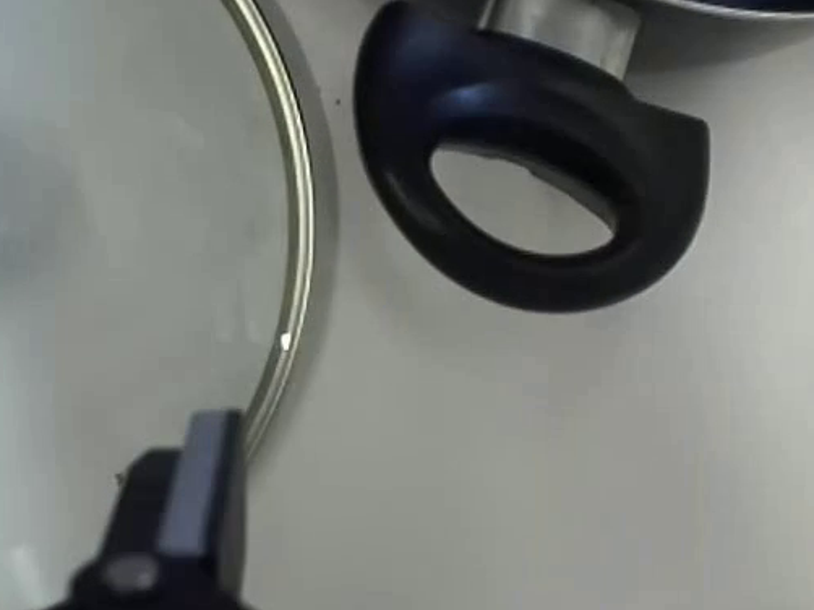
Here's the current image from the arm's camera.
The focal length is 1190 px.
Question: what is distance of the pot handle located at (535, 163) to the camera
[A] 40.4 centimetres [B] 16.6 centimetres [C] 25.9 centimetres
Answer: C

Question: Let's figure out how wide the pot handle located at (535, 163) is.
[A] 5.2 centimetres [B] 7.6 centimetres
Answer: B

